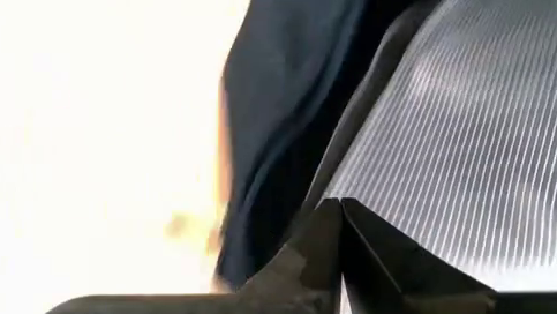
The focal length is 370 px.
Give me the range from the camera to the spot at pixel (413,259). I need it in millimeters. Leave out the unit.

67

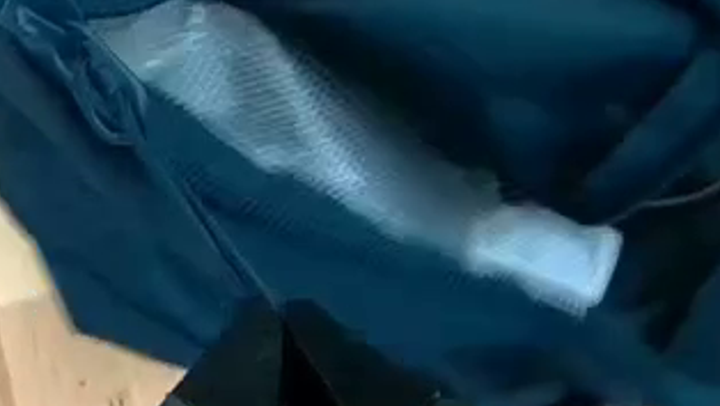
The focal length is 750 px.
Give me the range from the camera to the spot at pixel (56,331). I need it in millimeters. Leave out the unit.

271

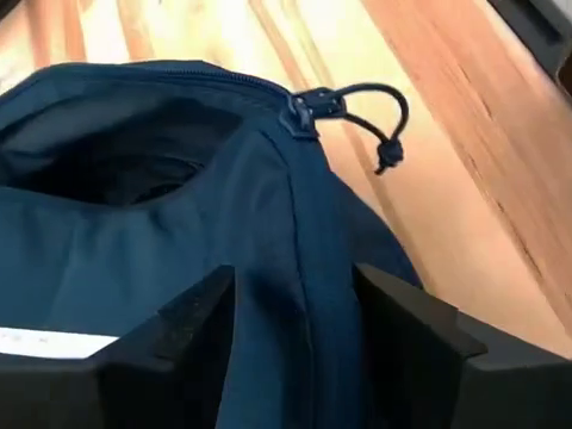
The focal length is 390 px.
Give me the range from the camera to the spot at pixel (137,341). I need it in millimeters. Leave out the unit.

61

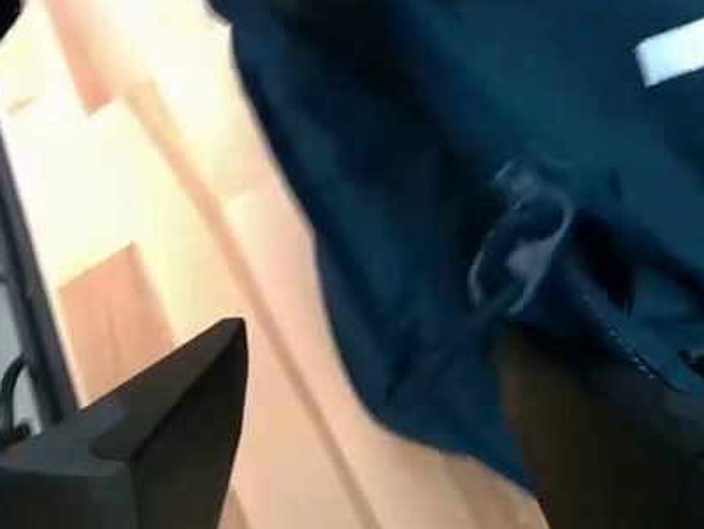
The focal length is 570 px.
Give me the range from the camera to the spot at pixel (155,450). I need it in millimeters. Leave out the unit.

60

